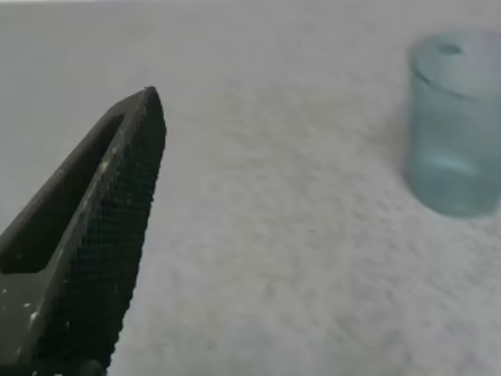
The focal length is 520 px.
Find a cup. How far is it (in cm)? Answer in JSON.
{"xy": [471, 124], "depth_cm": 31.5}
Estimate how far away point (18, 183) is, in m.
0.402
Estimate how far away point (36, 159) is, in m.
0.424
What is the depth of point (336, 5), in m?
0.632
